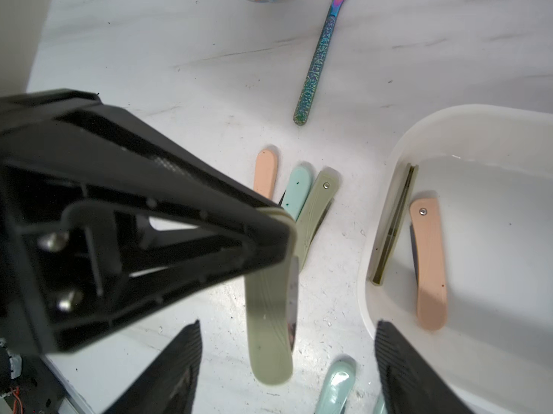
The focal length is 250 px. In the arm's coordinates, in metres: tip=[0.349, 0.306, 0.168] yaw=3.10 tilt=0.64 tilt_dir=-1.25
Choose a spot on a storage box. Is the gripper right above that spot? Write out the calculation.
Storage box: pixel (385, 210)
Where the gripper would land: (329, 274)
Offset right in the picture: about 0.046 m
Offset up in the picture: about 0.052 m
Picture right, in the arm's axes = (cos(yaw), sin(yaw)) = (cos(3.10), sin(3.10)) = (-0.999, 0.042)
Picture up, in the arm's axes = (-sin(yaw), cos(yaw)) = (-0.042, -0.999)
Move = offset right * picture right + offset up * picture up = 0.046 * (-0.999, 0.042) + 0.052 * (-0.042, -0.999) = (-0.048, -0.050) m
Goal = tip + move = (0.349, 0.306) + (-0.048, -0.050) = (0.301, 0.256) m
Length of the move = sqrt((-0.048)^2 + (-0.050)^2) = 0.069 m
Lined up (within 0.02 m)? 0.069 >= 0.02, so no
